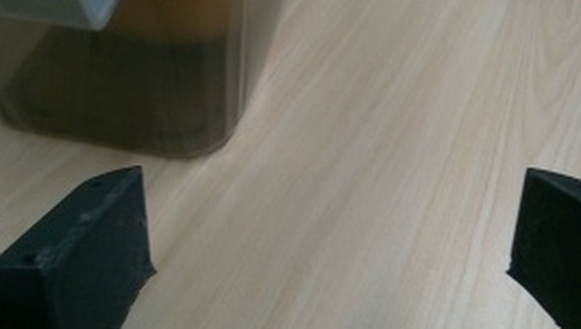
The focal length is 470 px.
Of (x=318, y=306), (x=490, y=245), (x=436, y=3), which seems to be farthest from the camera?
(x=436, y=3)

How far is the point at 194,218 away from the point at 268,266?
38 mm

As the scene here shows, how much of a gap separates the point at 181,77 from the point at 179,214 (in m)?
0.060

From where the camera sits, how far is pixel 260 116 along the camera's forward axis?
23.9 centimetres

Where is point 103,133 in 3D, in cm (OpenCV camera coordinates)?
(-8.4, -1.4, 21.1)

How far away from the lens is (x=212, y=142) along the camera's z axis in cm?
21.4

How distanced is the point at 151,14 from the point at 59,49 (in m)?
0.045

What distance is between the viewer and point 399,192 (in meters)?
0.215

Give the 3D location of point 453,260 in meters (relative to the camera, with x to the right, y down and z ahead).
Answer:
(0.067, 0.039, 0.195)

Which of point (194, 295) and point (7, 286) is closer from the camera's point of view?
point (7, 286)

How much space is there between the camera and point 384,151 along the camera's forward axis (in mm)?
229

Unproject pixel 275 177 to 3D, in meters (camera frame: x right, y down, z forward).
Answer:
(-0.007, 0.006, 0.216)

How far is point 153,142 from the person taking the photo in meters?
0.211

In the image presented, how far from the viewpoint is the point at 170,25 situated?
0.151 metres

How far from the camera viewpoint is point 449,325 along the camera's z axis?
178 millimetres

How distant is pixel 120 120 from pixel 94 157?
0.096 ft

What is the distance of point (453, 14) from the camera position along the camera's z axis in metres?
0.305

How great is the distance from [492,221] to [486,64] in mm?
110

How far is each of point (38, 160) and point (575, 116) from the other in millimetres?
271

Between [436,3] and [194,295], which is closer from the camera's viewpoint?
[194,295]

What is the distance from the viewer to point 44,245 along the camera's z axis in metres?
0.067

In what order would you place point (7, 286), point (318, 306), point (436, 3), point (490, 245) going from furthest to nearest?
1. point (436, 3)
2. point (490, 245)
3. point (318, 306)
4. point (7, 286)
